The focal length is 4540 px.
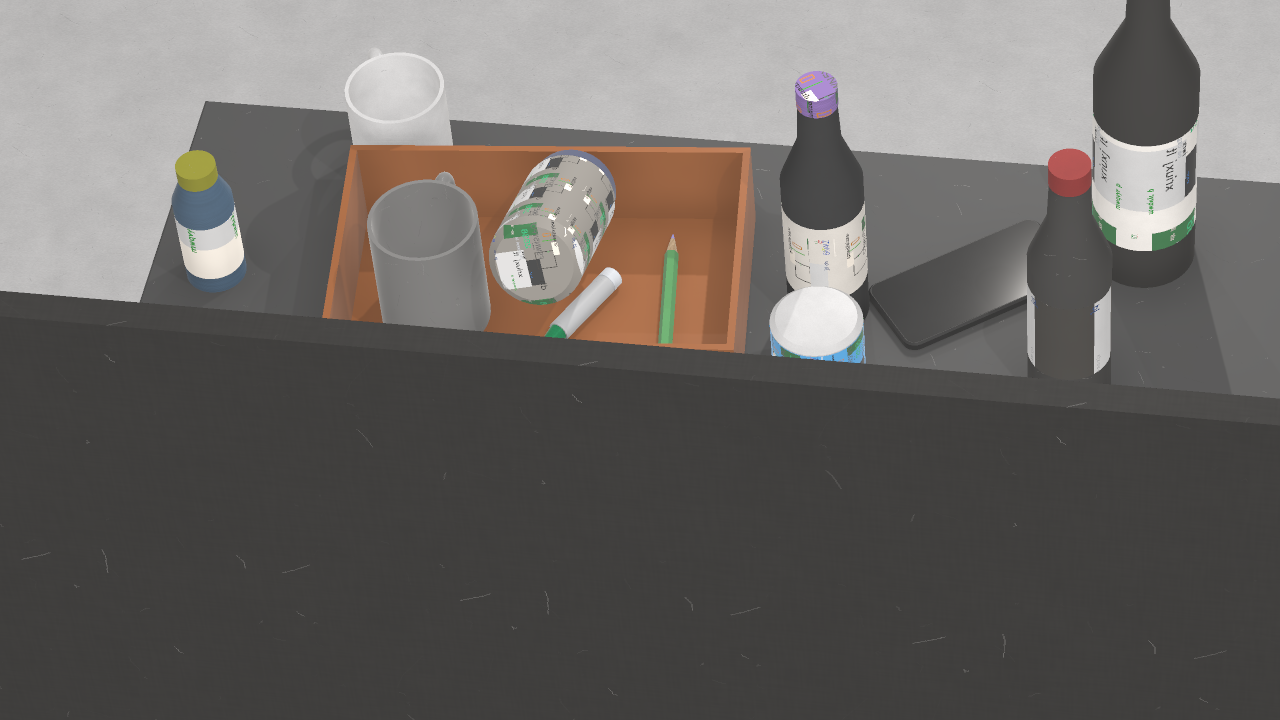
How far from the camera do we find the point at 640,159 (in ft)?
11.087

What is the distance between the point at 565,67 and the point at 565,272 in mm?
1369

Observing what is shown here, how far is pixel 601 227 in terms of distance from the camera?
130.68 inches

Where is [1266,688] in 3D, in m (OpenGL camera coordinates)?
(0.380, -0.199, -2.758)

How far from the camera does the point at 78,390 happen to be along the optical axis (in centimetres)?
273.9

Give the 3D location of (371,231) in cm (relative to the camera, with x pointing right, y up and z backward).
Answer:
(-19.5, 9.3, -329.7)

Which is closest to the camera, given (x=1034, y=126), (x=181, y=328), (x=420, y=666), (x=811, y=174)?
(x=181, y=328)

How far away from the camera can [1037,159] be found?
14.688 feet

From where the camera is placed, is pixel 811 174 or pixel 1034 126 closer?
pixel 811 174

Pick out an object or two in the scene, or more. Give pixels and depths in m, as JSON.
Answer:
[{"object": "pencil", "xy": [668, 293], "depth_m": 3.362}, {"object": "bottle", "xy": [207, 224], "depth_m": 3.357}]

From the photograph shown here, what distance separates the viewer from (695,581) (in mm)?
2776

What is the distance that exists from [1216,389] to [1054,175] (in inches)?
10.19

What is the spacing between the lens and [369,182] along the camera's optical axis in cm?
342.1

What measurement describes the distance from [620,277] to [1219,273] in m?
0.443

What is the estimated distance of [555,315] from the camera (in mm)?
3368

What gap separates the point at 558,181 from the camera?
3311 mm

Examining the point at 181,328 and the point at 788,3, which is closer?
the point at 181,328

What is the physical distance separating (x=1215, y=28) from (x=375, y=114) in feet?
4.475
